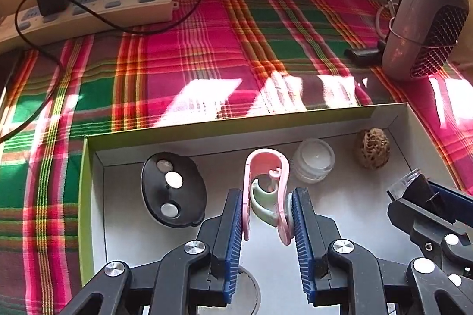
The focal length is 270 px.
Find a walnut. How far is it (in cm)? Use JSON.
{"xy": [372, 141], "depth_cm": 18.1}
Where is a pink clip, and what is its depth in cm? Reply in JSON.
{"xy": [267, 180], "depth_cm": 12.8}
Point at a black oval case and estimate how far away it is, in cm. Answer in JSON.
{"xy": [174, 195], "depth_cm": 13.7}
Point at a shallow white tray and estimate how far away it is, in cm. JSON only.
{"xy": [353, 124], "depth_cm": 20.3}
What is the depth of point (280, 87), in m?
0.233
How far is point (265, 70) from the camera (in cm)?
24.5
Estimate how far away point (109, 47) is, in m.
0.230
